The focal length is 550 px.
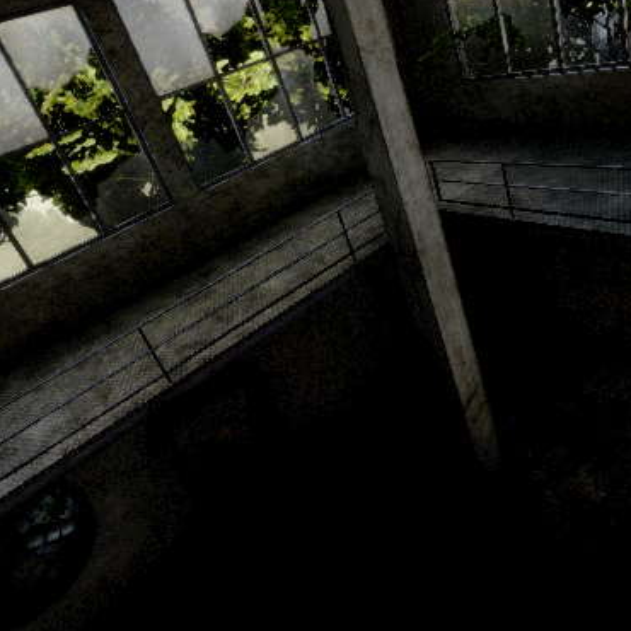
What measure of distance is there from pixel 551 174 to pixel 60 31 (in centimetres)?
1283

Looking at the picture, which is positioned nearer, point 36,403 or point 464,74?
point 36,403

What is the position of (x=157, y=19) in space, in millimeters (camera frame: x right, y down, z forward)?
(-3772, -7258, 13204)

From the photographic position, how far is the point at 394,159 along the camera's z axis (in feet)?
18.4

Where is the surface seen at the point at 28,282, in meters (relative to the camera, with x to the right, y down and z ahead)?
(-3.34, -0.44, 6.90)

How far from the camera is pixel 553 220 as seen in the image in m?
5.53

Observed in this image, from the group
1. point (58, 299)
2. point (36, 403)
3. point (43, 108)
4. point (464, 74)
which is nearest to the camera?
point (36, 403)

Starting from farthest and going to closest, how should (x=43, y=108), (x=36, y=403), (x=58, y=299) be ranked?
1. (x=43, y=108)
2. (x=58, y=299)
3. (x=36, y=403)

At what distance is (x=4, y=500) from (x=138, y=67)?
16.4 feet

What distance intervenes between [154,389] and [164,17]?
1134 centimetres

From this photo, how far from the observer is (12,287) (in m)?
6.83

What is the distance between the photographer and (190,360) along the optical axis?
5.74 m

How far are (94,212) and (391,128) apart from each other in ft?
12.9

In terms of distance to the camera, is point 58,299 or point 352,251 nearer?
point 352,251

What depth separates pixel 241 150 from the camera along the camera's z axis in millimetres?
12310

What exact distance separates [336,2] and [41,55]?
10094mm

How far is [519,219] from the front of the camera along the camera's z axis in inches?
229

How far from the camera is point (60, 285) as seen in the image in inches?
279

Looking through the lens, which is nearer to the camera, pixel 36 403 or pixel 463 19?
pixel 36 403

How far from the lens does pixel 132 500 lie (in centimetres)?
838

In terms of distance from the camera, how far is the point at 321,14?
56.6 ft

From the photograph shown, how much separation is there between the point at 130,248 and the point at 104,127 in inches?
245

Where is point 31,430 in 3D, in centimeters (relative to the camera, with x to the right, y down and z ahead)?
(-265, 105, 568)
